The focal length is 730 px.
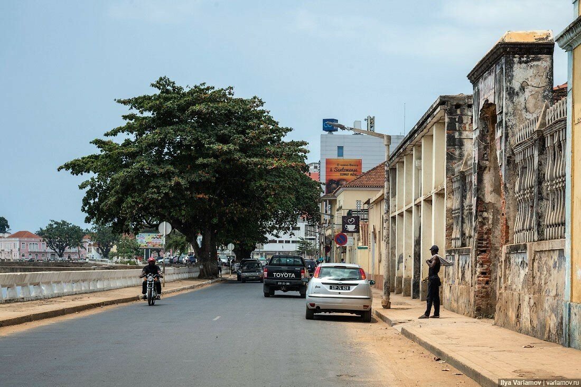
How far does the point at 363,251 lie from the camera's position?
55.3m

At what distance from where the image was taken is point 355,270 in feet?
65.2

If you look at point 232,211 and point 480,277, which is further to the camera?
point 232,211

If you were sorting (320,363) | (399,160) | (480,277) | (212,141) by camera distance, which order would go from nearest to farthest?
(320,363) < (480,277) < (399,160) < (212,141)

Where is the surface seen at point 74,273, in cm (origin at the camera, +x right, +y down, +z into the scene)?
(-838, 309, 2828)

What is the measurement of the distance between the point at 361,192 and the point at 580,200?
63351 millimetres

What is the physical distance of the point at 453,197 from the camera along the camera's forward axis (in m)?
22.6

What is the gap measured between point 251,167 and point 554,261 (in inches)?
1260

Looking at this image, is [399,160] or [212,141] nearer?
[399,160]

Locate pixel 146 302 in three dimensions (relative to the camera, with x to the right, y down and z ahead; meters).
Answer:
(-5.27, 4.00, 26.72)

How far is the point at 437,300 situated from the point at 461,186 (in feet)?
14.0

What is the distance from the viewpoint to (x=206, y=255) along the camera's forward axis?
173ft

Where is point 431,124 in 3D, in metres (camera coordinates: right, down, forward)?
(5.05, -2.45, 26.06)

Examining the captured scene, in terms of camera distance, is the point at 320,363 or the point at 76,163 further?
the point at 76,163

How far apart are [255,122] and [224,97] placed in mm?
2956

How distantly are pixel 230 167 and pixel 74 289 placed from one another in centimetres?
1800

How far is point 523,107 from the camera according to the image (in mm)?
16703

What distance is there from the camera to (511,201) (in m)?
16.2

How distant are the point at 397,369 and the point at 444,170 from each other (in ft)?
48.3

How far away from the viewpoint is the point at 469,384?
9.20m

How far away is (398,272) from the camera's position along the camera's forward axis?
1375 inches

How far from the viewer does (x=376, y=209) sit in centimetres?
4484

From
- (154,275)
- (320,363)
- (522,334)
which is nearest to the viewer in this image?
(320,363)
